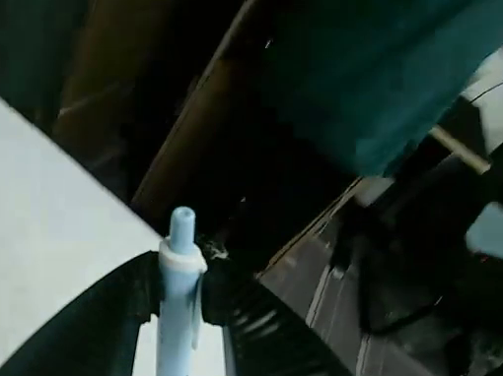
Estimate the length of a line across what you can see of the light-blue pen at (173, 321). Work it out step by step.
True size ≈ 1.3 cm
Opposite edges: (158, 321), (200, 323)
Size in pixels = √((200 − 158)² + (323 − 321)²) = 42 px
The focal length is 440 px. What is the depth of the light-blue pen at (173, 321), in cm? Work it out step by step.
Distance from the camera = focal length × true size ÷ size in pixels = 440 × 1.3 ÷ 42 = 13.6 cm
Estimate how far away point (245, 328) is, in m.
0.10
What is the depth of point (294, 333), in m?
0.10
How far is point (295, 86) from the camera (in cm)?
92.8
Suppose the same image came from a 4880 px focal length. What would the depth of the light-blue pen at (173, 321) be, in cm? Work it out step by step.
Distance from the camera = focal length × true size ÷ size in pixels = 4880 × 1.3 ÷ 42 = 151.0 cm
